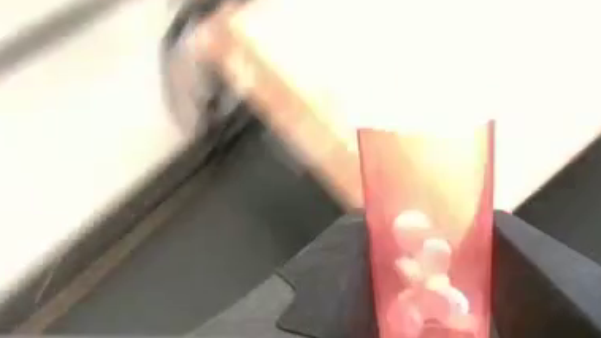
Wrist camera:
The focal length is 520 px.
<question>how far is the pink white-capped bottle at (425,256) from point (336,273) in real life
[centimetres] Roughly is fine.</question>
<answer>2 cm or so.</answer>
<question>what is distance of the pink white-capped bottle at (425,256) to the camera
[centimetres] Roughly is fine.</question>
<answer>9 cm, roughly.</answer>
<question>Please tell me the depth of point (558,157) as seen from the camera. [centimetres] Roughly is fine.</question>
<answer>It's about 25 cm away.</answer>
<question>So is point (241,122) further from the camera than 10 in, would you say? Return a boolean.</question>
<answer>True</answer>
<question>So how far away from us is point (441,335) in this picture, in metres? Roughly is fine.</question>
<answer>The depth is 0.09 m.</answer>
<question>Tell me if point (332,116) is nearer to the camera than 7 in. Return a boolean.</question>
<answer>False</answer>
